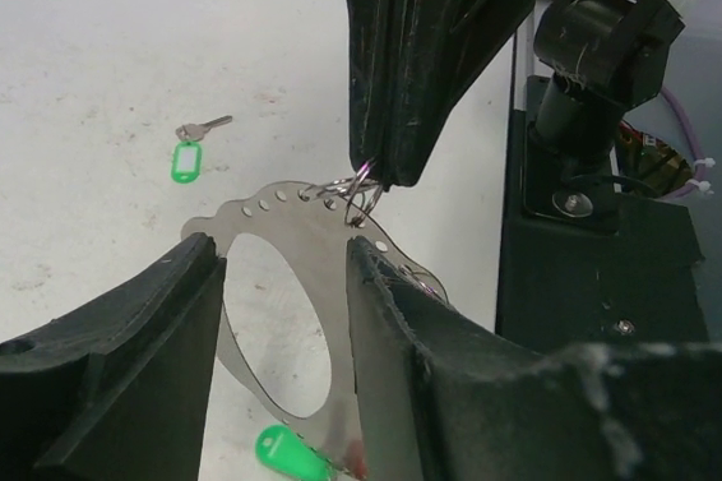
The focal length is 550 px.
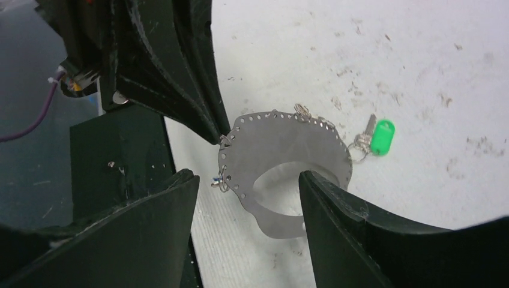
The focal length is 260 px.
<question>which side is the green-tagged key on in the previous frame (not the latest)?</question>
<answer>left</answer>
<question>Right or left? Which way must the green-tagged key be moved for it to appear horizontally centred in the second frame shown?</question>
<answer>left</answer>
